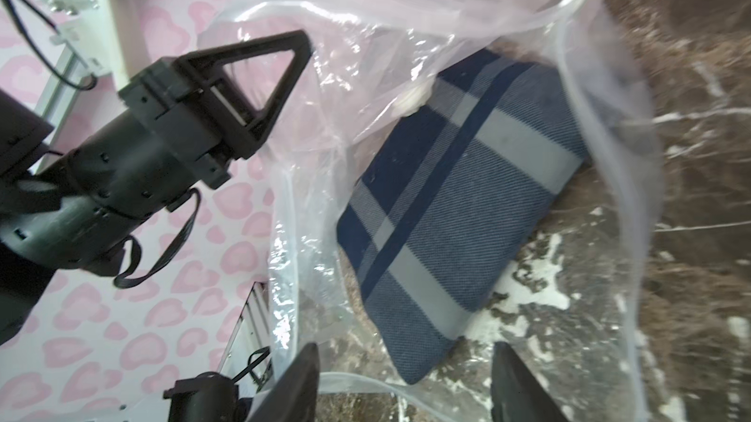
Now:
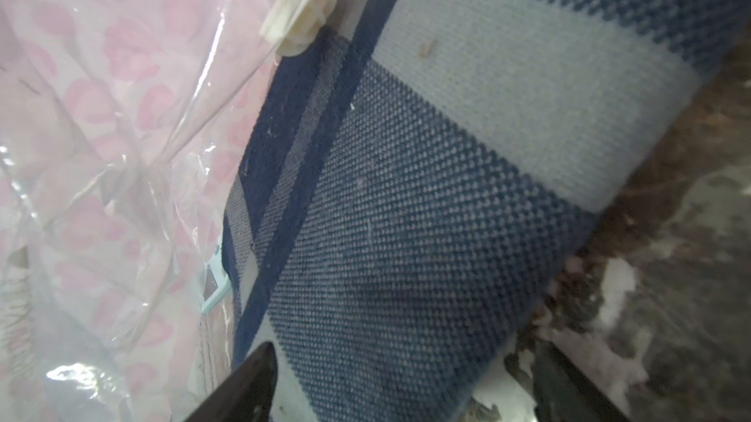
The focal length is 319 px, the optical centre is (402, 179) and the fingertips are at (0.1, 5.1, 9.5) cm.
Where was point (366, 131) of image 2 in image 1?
[472, 165]
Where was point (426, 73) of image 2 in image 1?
[503, 148]
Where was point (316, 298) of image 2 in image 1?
[440, 232]
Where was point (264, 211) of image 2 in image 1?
[396, 199]
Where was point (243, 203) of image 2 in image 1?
[370, 197]
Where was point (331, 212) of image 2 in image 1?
[452, 196]
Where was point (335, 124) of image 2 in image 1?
[454, 160]
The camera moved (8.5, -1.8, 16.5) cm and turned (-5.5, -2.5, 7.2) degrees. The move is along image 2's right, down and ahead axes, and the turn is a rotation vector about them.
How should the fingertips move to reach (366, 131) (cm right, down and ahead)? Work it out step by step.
Match in image 1: (472, 165)
Lens distortion: small
Corrected for the turn = (472, 165) rotated by (5.5, 2.5, -7.2) degrees = (483, 124)
Parallax in x = 483 − 366 = 117 px
Pixels from centre = 483 − 402 = 81 px
Depth = (focal length × move right − pixels from centre × move ahead) / parallax = (319 × 8.5 − 81 × 16.5) / 117 = (2711.5 − 1336.5) / 117 = 1375 / 117 = 11.8 cm
Right of the camera ≈ -1.3 cm
Down from the camera ≈ -1.6 cm
From the fingertips = (right, down, depth) − fingertips = (-1.3, -1.6, 11.8) − (0.1, 5.1, 9.5) = (-1.4, -6.7, 2.3) cm
Between the fingers? no
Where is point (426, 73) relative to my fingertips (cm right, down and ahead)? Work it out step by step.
Match in image 1: (503, 148)
Lens distortion: small
Corrected for the turn = (503, 148) rotated by (5.5, 2.5, -7.2) degrees = (513, 102)
Parallax in x = 513 − 426 = 87 px
Pixels from centre = 513 − 402 = 111 px
Depth = (focal length × move right − pixels from centre × move ahead) / parallax = (319 × 8.5 − 111 × 16.5) / 87 = (2711.5 − 1831.5) / 87 = 880 / 87 = 10.1 cm
Right of the camera ≈ 0.8 cm
Down from the camera ≈ -3.1 cm
From the fingertips = (right, down, depth) − fingertips = (0.8, -3.1, 10.1) − (0.1, 5.1, 9.5) = (0.7, -8.2, 0.6) cm
Between the fingers? no
